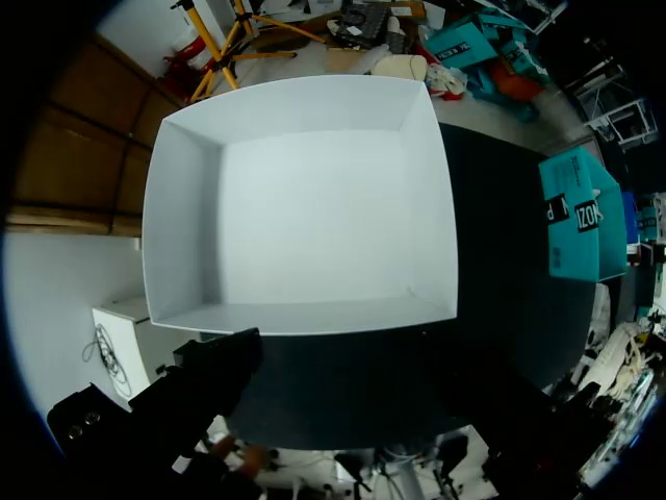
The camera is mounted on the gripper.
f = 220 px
What distance separates point column 408, row 99 from the camera?
Options: 24.1 cm | 59.7 cm | 37.9 cm
=> 24.1 cm
How far does point column 384, row 369 lie from the point of view of this shot?
Options: 34.9 cm | 17.1 cm | 49.9 cm | 24.4 cm
=> 34.9 cm
Checking: how far is point column 494, row 289 from my camera right now?
Options: 35.3 cm | 25.1 cm | 17.8 cm | 12.7 cm
=> 35.3 cm
I want to know how far point column 349, row 185 is from the camera.
Options: 5.0 cm | 34.1 cm | 9.5 cm | 18.0 cm
=> 34.1 cm
Compare the depth of point column 226, row 430 and point column 386, row 311; which is closer to the camera?
Options: point column 386, row 311 | point column 226, row 430
=> point column 386, row 311
